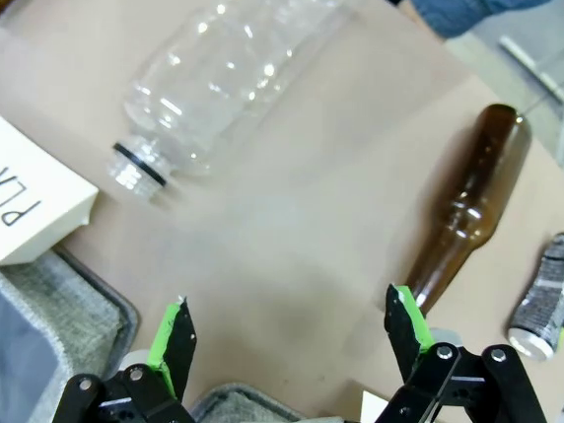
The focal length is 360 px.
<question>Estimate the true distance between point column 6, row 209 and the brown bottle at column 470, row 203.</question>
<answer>Close to 0.298 m.</answer>
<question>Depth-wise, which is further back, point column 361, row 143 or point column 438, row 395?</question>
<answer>Point column 361, row 143, it's more distant.</answer>
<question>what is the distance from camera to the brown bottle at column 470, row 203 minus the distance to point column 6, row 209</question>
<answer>Estimated 0.076 m.</answer>
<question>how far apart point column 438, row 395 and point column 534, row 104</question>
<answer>It's about 1.646 m.</answer>
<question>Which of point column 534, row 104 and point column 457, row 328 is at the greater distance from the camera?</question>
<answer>Point column 534, row 104 is further.</answer>
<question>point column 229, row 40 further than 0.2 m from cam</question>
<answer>yes</answer>
